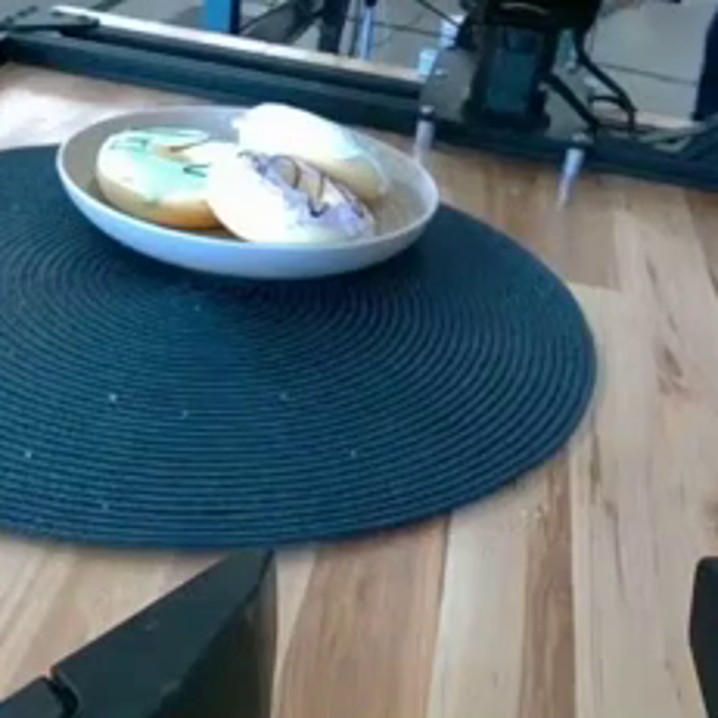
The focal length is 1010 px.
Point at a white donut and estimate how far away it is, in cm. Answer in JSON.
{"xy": [278, 203], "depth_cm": 46.4}
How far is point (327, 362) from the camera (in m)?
0.444
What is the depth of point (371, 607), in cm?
32.5
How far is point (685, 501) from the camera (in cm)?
40.2
